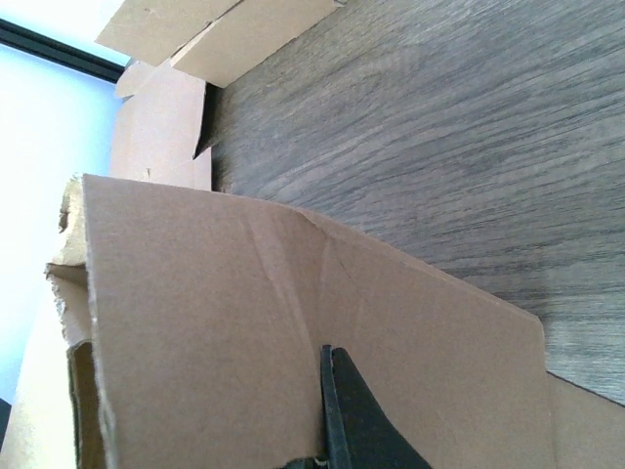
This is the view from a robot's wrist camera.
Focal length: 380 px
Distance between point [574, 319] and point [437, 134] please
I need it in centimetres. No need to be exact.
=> Taking depth into account, point [574, 319] and point [437, 134] are 12 cm apart.
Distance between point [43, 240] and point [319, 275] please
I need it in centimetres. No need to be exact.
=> Taking depth into account, point [43, 240] and point [319, 275] are 70 cm apart.
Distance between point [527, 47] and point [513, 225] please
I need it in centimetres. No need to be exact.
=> Taking depth into account, point [527, 47] and point [513, 225] are 9 cm apart.
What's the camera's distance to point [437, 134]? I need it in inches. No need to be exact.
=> The z-distance from the camera to point [437, 134] is 9 in.
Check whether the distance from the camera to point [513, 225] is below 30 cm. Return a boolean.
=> true
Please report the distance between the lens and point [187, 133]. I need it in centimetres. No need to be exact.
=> The camera sees point [187, 133] at a depth of 46 cm.
